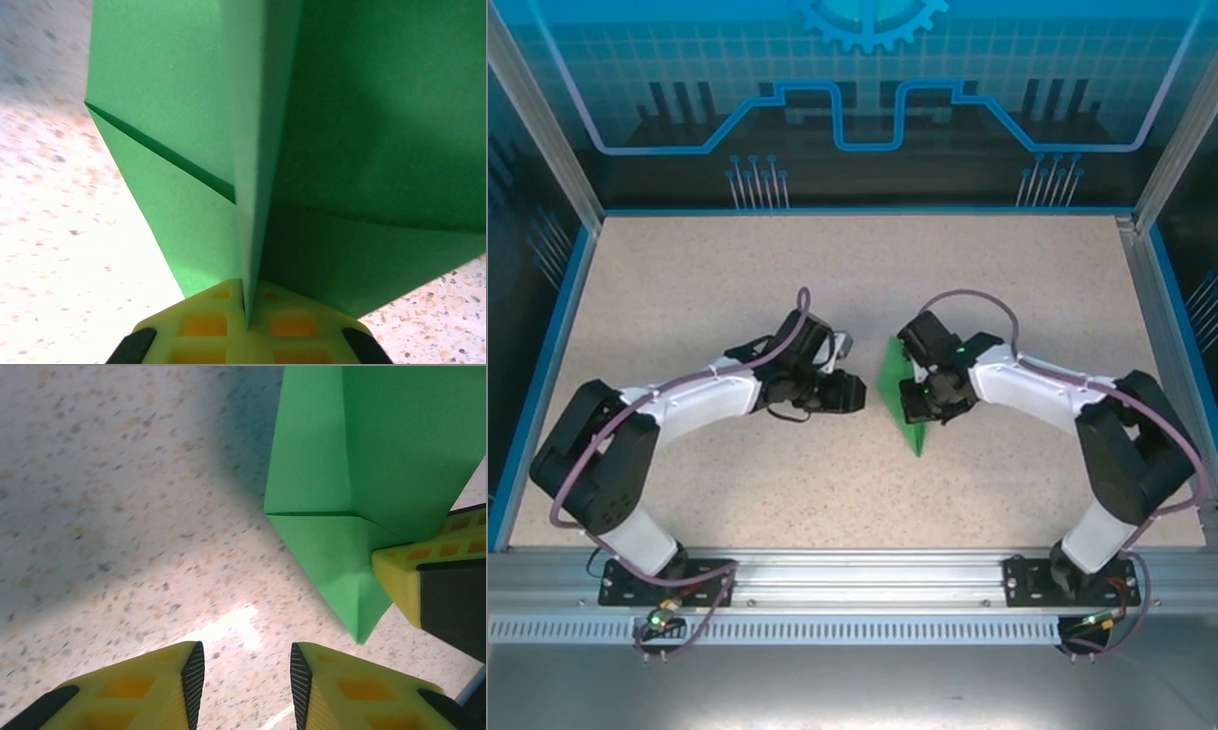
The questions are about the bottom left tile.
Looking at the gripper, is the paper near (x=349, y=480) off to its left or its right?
My answer: right.

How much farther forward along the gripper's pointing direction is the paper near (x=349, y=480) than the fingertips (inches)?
About 3.0 inches along the axis.

